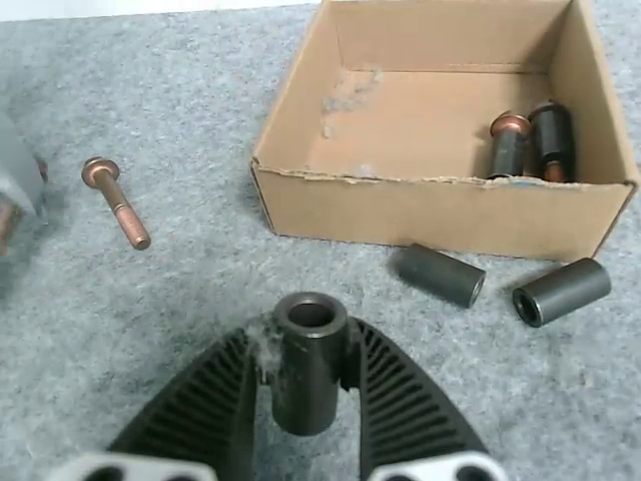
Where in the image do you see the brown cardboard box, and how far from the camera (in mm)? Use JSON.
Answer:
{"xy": [431, 212], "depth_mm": 197}

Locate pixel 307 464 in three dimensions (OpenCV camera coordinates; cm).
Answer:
(-0.9, 8.2, 16.6)

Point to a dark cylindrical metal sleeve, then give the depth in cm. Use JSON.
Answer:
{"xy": [308, 372], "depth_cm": 11.3}

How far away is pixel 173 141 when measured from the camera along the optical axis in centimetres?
30.0

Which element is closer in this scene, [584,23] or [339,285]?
[339,285]

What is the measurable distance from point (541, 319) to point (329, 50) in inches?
8.16

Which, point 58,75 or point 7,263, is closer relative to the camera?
point 7,263

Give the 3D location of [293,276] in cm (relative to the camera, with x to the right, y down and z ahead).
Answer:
(-1.9, 1.7, 22.0)

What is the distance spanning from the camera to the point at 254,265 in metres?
0.227

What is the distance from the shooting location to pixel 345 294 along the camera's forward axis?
21.0 centimetres

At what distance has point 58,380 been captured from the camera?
0.200m

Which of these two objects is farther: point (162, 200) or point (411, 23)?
point (411, 23)

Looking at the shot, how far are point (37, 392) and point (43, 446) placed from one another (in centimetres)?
2.6

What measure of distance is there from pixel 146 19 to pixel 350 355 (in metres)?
0.429

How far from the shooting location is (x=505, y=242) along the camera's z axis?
20.4 centimetres

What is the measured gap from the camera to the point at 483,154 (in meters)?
0.255

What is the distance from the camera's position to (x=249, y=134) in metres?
0.294

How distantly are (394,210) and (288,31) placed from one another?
24.5 centimetres

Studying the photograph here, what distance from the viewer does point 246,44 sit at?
37.0cm
